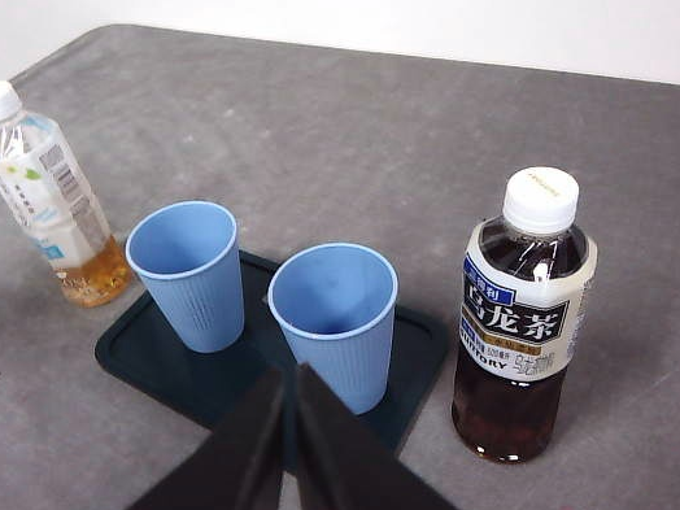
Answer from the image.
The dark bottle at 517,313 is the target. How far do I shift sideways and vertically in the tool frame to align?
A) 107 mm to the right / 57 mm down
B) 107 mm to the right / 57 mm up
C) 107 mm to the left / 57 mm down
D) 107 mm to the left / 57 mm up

A

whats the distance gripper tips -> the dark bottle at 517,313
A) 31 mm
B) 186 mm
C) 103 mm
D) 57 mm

B

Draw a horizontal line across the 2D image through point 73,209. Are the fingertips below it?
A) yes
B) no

A

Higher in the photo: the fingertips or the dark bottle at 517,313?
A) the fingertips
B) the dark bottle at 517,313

B

